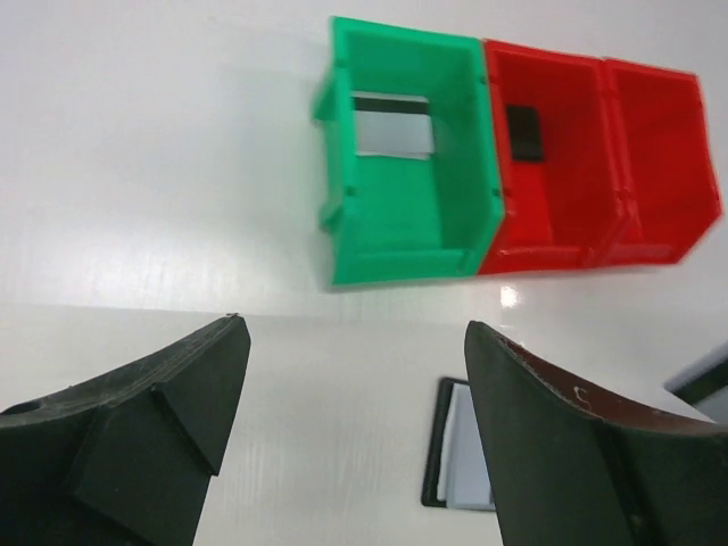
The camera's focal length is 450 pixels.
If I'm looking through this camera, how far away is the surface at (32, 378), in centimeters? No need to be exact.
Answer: Its depth is about 28cm.
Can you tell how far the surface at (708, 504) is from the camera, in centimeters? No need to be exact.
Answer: The camera is 5cm from the surface at (708, 504).
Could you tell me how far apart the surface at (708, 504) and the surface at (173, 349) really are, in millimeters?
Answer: I'd say 104mm.
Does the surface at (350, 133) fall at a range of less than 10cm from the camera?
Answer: No
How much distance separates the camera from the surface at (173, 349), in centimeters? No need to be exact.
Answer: It's roughly 11cm from the lens.
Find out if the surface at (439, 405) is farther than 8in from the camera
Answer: Yes
